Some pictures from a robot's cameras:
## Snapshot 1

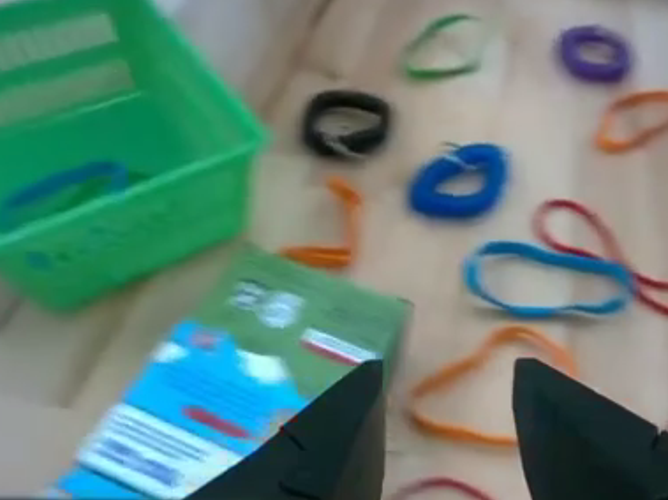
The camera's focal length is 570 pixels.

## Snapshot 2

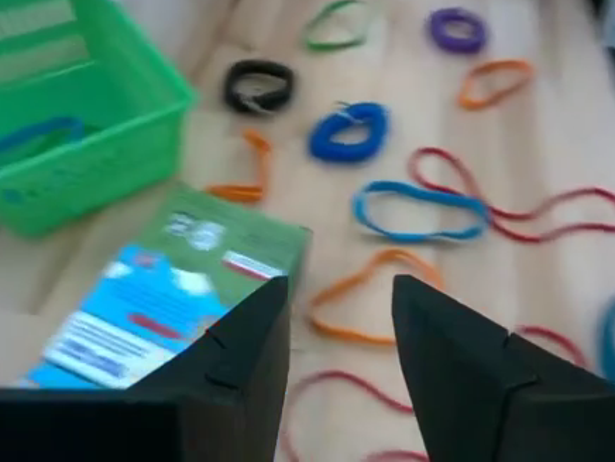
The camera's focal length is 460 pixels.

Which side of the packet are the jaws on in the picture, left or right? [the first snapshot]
right
